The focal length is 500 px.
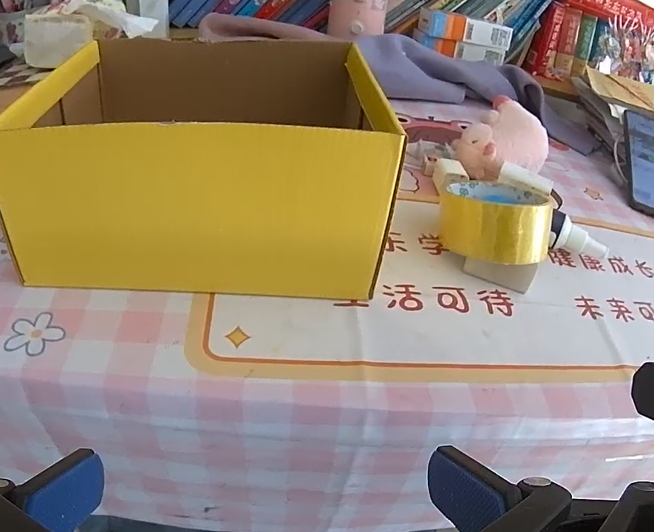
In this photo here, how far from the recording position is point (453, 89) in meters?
0.684

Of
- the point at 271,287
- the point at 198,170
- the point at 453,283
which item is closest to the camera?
the point at 198,170

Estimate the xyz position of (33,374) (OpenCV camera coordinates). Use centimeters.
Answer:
(-16.9, 5.9, 24.9)

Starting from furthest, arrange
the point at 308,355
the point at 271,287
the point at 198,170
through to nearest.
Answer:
the point at 271,287
the point at 308,355
the point at 198,170

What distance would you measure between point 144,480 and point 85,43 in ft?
1.653

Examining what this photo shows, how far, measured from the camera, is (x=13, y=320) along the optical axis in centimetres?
27.7

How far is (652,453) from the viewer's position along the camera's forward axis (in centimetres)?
30.2

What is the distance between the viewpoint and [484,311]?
34.3 cm

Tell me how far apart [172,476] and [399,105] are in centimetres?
53.9

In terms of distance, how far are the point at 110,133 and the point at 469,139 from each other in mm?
346

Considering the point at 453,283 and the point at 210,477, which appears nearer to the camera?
the point at 210,477

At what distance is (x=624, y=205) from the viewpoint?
541mm

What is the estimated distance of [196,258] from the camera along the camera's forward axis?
0.300 m

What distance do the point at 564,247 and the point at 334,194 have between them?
0.254 metres

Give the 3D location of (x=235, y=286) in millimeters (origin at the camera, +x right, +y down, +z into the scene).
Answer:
(-58, 13, 318)

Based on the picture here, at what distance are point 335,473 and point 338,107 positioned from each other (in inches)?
12.82

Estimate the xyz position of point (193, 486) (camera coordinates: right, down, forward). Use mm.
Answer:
(-88, 147, 305)

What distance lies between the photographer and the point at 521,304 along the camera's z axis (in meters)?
0.356

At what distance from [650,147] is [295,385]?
1.930 feet

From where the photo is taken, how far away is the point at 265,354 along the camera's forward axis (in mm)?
286

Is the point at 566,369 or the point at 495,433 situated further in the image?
the point at 566,369

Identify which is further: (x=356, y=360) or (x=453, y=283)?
(x=453, y=283)

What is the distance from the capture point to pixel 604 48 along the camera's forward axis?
729 mm
